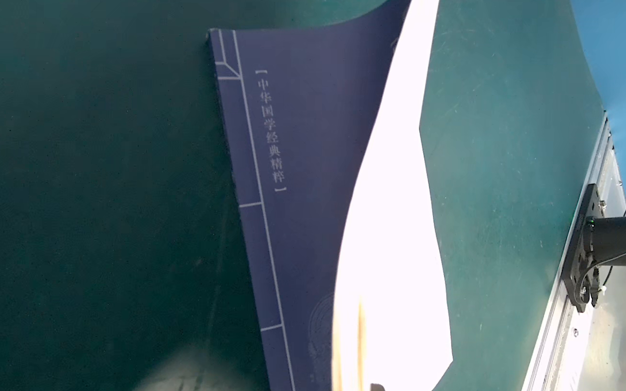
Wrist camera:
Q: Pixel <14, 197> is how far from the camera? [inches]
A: 4.2
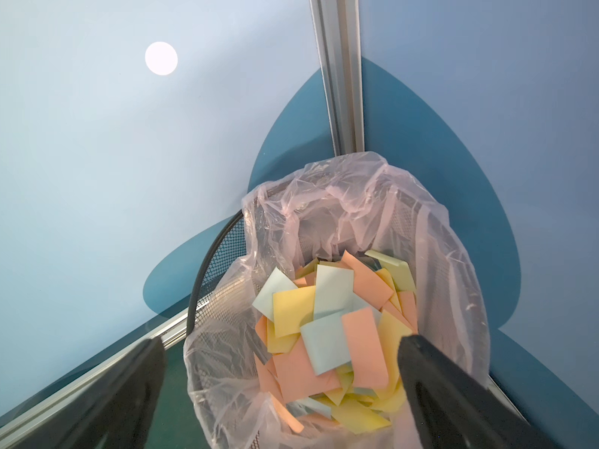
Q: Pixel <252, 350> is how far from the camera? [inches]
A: 11.6
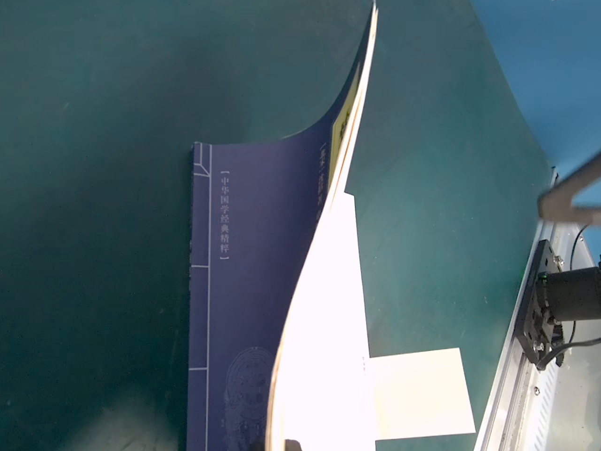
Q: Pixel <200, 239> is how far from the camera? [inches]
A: 6.4
